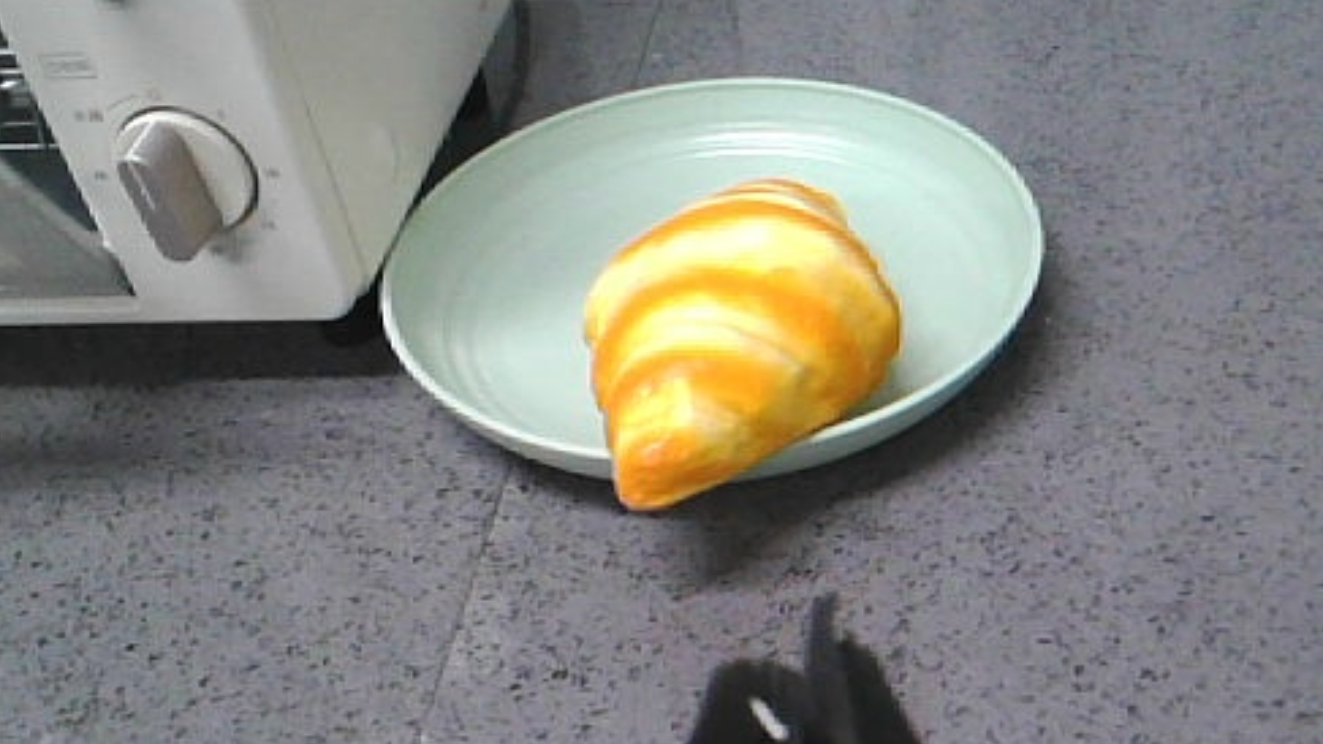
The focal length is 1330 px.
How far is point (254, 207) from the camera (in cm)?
35.8
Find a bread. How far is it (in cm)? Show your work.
Position in the image: (742, 324)
Endpoints: (599, 402), (870, 253)
Apparent span = √((870 - 599)² + (402 - 253)²) = 309 px
True span ≈ 7.7 cm
Depth = focal length · true span / apparent span = 1330 · 7.7 / 309 = 33.1 cm
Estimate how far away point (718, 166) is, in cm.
46.6
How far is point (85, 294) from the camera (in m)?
0.38
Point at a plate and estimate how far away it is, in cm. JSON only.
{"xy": [501, 251], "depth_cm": 43.5}
